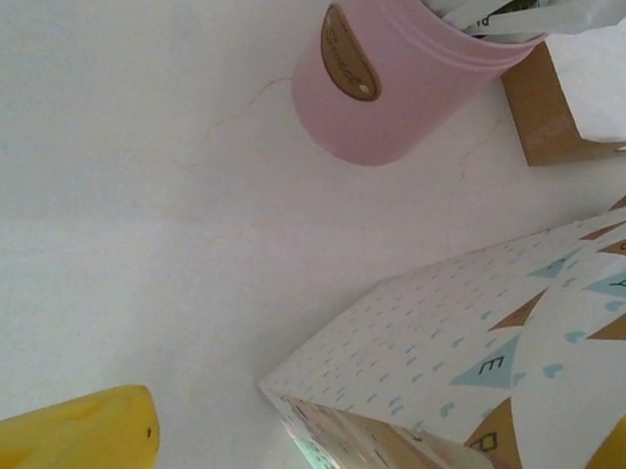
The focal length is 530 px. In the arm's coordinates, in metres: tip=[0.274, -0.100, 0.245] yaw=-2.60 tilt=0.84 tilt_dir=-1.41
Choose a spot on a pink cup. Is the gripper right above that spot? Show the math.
Pink cup: pixel (386, 69)
Going straight down, the gripper lands at: (208, 395)
Gap right in the picture ≈ 0.063 m
Gap up in the picture ≈ 0.158 m
Picture right, in the arm's axes = (cos(yaw), sin(yaw)) = (cos(-2.60), sin(-2.60)) = (-0.857, -0.516)
Picture up, in the arm's axes = (-sin(yaw), cos(yaw)) = (0.516, -0.857)
Move = gap right × picture right + gap up × picture up = 0.063 × (-0.857, -0.516) + 0.158 × (0.516, -0.857) = (0.028, -0.168) m
Target = tip + move = (0.274, -0.100) + (0.028, -0.168) = (0.302, -0.268) m
Distance to move = √(0.028² + (-0.168)²) = 0.170 m
Lined up (within 0.02 m)? 0.170 ≥ 0.02, so no
